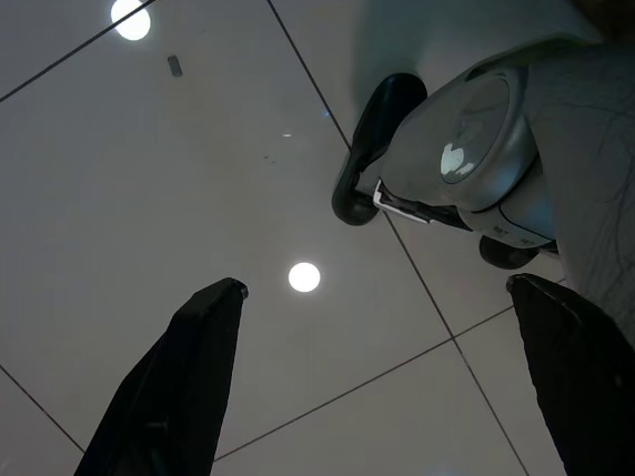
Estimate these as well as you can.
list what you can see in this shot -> Two black gripper fingers, a glossy surface with bright reflections, a rounded grey device with black parts, and a small dark grey scrap.
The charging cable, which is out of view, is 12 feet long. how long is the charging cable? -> The charging cable is 12 feet long.
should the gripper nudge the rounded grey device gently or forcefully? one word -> Gently
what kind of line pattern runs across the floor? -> Thin dark straight lines cross it, dividing it into large tiles.
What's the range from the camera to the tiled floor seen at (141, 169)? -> The tiled floor seen at (141, 169) sits about 22.3 inches away.
